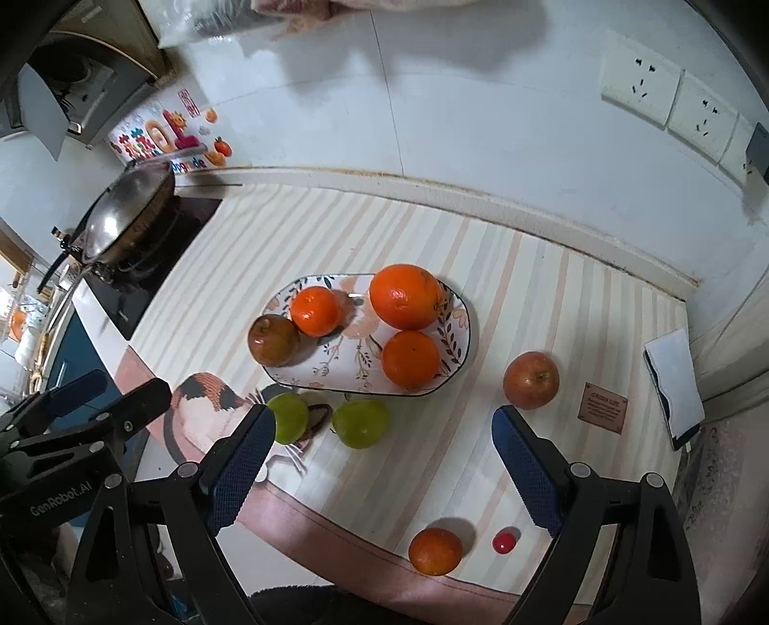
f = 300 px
As the crow flies, the orange at [407, 296] to the plate at [345, 363] is 118 millimeters.
The width of the orange at [407, 296] is 78 millimeters.
Of the pair the red apple at [532, 381] and the plate at [345, 363], the one farther out is the plate.
From the look of it, the brown card at [604, 408] is 283 millimeters from the camera.
